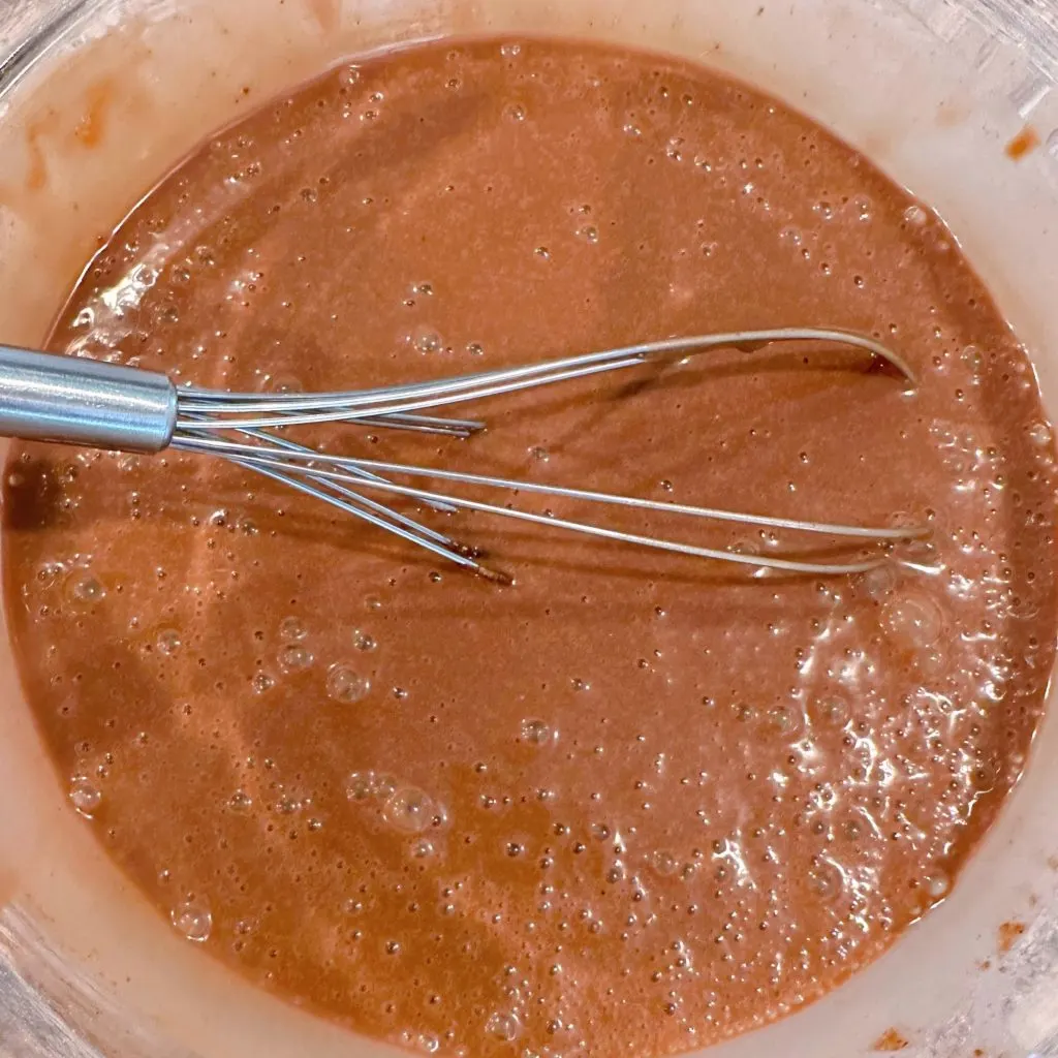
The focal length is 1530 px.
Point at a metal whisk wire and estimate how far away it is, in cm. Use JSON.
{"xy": [478, 386], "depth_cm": 26.1}
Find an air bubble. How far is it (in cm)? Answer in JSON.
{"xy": [913, 620], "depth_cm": 27.8}
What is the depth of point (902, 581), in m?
0.278
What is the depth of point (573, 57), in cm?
28.8
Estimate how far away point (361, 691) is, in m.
0.276
